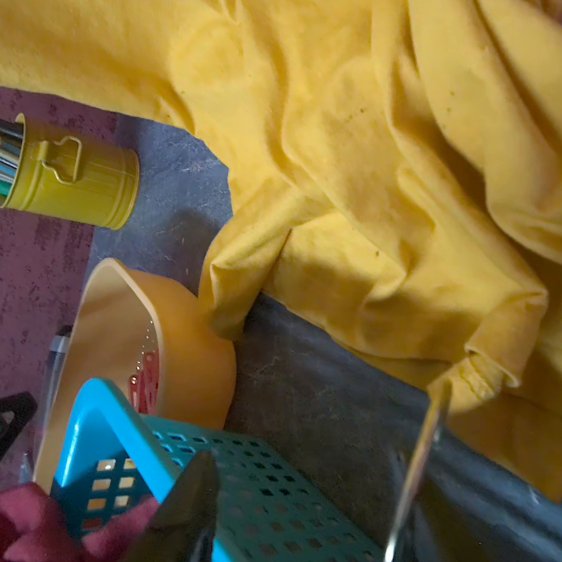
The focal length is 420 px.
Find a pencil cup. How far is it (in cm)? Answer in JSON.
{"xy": [76, 182], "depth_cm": 42.3}
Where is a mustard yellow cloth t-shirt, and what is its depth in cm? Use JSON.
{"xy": [490, 210], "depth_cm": 14.6}
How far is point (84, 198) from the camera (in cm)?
43.7
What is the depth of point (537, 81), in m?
0.122
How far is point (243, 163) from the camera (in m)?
0.312
